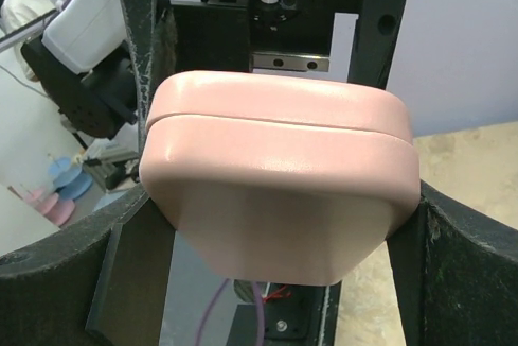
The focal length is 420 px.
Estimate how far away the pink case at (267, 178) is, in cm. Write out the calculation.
Physical size ≈ 6.6 cm
Endpoints: (140, 168), (419, 190)
Size in the image = √((419 - 140)² + (190 - 168)²) = 280 px
Depth = focal length × physical size / size in the image = 420 × 6.6 / 280 = 9.9 cm
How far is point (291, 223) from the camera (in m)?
0.113
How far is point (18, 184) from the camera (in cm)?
242.3
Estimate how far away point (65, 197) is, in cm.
273.2
